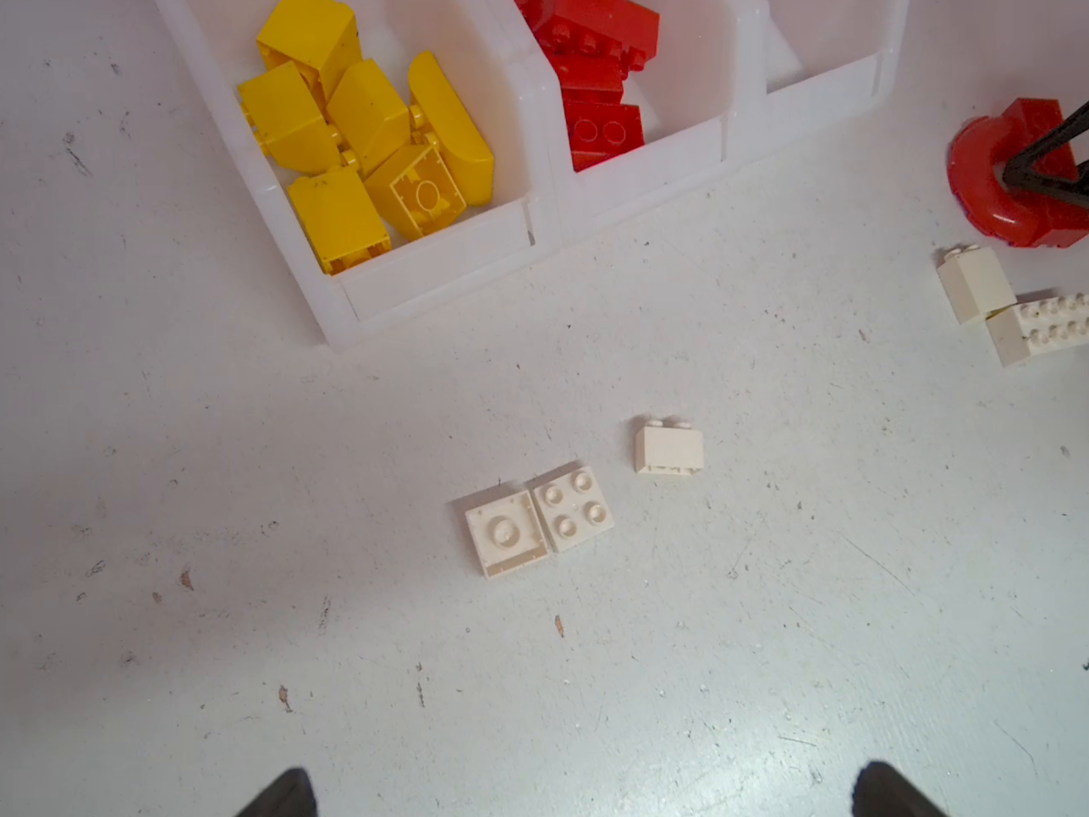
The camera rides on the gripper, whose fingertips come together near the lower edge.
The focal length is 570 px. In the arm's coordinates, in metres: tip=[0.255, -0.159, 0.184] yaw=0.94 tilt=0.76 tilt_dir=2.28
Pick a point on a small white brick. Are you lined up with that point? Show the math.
Small white brick: pixel (569, 500)
Going straight down, the gripper lands at: (491, 706)
Offset right in the image ≈ 0.035 m
Offset up in the image ≈ 0.090 m
Image right, in the arm's axes = (cos(yaw), sin(yaw)) = (cos(0.94), sin(0.94)) = (0.590, 0.808)
Image up, in the arm's axes = (-sin(yaw), cos(yaw)) = (-0.808, 0.590)
Move = offset right × image right + offset up × image up = 0.035 × (0.590, 0.808) + 0.090 × (-0.808, 0.590) = (-0.052, 0.081) m
Goal = tip + move = (0.255, -0.159) + (-0.052, 0.081) = (0.203, -0.078) m
Length of the move = √((-0.052)² + 0.081²) = 0.096 m
Lined up (within 0.02 m)? 0.096 ≥ 0.02, so no
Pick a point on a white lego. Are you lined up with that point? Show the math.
White lego: pixel (1049, 324)
Going straight down, the gripper lands at: (491, 706)
Offset right in the image ≈ 0.338 m
Offset up in the image ≈ 0.206 m
Image right, in the arm's axes = (cos(yaw), sin(yaw)) = (cos(0.94), sin(0.94)) = (0.590, 0.808)
Image up, in the arm's axes = (-sin(yaw), cos(yaw)) = (-0.808, 0.590)
Move = offset right × image right + offset up × image up = 0.338 × (0.590, 0.808) + 0.206 × (-0.808, 0.590) = (0.033, 0.395) m
Goal = tip + move = (0.255, -0.159) + (0.033, 0.395) = (0.288, 0.236) m
Length of the move = √(0.033² + 0.395²) = 0.396 m
Lined up (within 0.02 m)? 0.396 ≥ 0.02, so no
